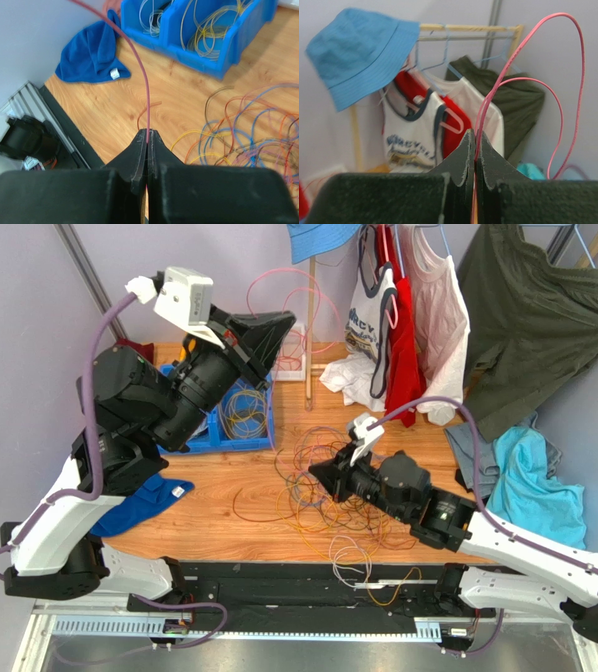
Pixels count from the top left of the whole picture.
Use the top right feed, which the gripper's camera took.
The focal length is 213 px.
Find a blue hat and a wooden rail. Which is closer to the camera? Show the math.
Blue hat: pixel (358, 53), depth ≈ 41.9 cm
Wooden rail: pixel (471, 27), depth ≈ 63.6 cm
Comparison: 41.9 < 63.6
Closer: blue hat
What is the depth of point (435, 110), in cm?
50.2
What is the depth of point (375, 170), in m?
0.839
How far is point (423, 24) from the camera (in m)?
0.532
